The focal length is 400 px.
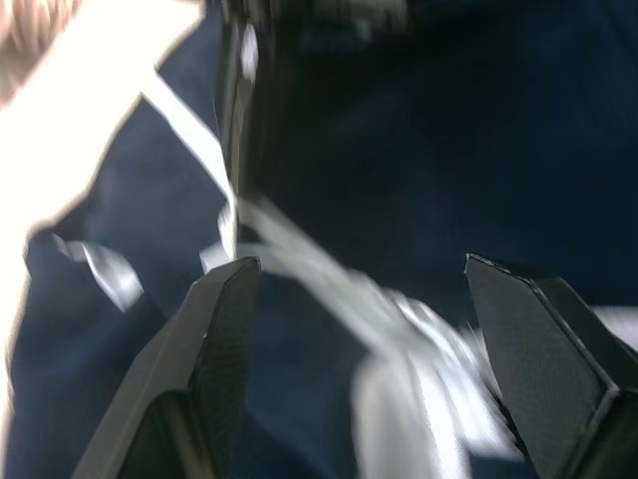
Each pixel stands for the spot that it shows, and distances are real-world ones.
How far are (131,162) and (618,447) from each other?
0.259m

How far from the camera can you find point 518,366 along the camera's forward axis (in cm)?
7.8

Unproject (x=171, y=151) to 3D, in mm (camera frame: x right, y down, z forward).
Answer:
(-86, -53, 230)

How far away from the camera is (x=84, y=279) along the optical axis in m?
0.216

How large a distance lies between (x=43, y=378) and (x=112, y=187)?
11.3 centimetres

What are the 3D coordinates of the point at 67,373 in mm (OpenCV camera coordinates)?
(-119, 63, 184)

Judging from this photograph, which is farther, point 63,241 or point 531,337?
point 63,241

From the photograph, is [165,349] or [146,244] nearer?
[165,349]

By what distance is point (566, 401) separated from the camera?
0.064 metres

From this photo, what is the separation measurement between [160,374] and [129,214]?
0.610 feet

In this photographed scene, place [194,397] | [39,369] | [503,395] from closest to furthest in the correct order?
[194,397] → [503,395] → [39,369]

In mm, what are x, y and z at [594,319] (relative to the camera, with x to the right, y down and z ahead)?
(47, 13, 66)

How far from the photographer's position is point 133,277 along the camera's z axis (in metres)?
0.202

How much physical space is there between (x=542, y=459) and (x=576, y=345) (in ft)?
0.078

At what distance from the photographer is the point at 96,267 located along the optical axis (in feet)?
0.712

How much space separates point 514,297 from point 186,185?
177mm

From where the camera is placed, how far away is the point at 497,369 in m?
0.087

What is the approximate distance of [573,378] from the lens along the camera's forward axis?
62mm

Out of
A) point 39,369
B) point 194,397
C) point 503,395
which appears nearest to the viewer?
point 194,397

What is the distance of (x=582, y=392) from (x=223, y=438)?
2.30 inches

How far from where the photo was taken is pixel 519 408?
7.8 cm

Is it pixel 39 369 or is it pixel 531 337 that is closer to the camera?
pixel 531 337

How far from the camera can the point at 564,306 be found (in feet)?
0.225
